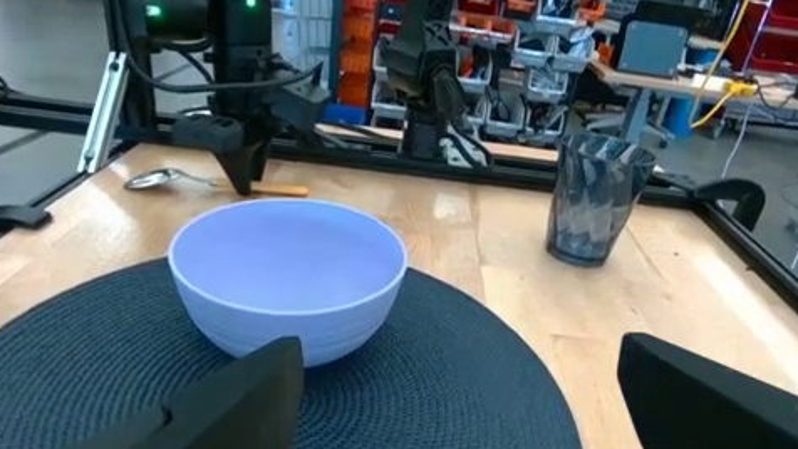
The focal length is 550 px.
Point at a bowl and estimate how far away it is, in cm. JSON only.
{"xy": [287, 265], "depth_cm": 41.2}
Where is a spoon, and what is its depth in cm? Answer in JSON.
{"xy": [160, 176], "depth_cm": 58.8}
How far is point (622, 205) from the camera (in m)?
0.51
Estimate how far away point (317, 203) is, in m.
0.41
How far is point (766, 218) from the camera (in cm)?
300.7
